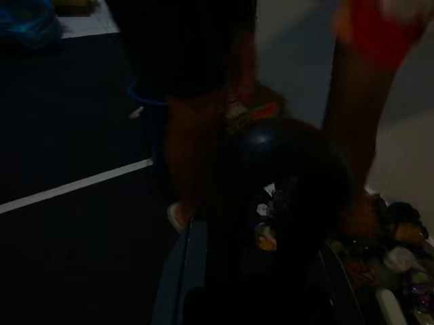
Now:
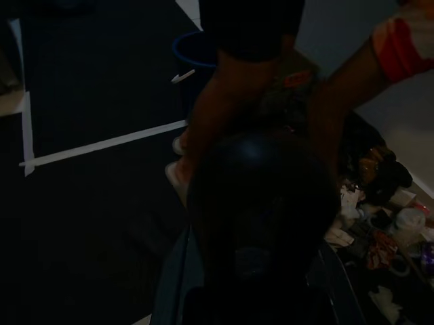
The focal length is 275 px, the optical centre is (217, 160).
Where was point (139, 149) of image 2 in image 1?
[106, 192]
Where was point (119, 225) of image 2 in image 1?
[82, 280]
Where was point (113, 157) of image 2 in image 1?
[77, 202]
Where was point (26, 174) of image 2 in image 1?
out of view
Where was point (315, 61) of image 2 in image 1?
[282, 97]
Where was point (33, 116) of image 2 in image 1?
out of view
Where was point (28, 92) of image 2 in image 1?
out of view
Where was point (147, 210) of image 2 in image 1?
[115, 260]
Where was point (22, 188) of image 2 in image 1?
out of view
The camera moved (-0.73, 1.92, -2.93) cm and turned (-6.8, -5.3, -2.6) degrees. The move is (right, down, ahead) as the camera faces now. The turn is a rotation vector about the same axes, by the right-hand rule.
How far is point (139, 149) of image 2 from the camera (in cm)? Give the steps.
In image 1: (106, 192)
Lens distortion: small
Corrected for the turn = (106, 192) rotated by (6.8, 5.3, 2.6) degrees = (135, 154)
Shift in y = 154 − 149 = 5 px, too small to triangulate
Depth by eye ≈ 92.6 cm
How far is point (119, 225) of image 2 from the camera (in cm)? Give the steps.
In image 1: (82, 280)
Lens distortion: small
Corrected for the turn = (82, 280) rotated by (6.8, 5.3, 2.6) degrees = (113, 234)
Shift in y = 234 − 225 = 9 px, too small to triangulate
Depth by eye ≈ 75.6 cm
